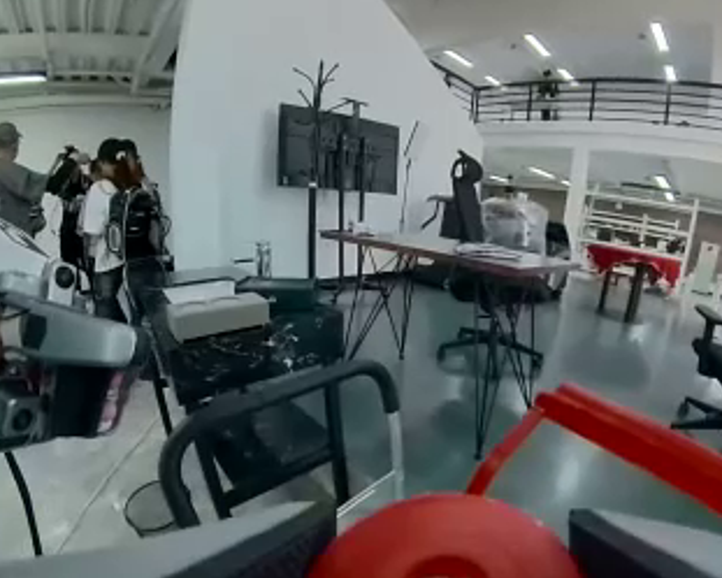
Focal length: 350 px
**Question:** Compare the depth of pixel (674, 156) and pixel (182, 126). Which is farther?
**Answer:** Pixel (674, 156)

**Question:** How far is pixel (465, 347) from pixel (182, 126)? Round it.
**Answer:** 2.2m

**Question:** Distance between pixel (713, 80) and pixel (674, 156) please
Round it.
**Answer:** 1.6m

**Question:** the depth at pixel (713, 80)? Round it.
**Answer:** 3.4m

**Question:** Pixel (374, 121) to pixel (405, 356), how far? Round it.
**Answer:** 2.3m

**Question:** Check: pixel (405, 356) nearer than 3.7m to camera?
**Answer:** Yes

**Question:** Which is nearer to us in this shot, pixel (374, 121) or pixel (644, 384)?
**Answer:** Pixel (644, 384)

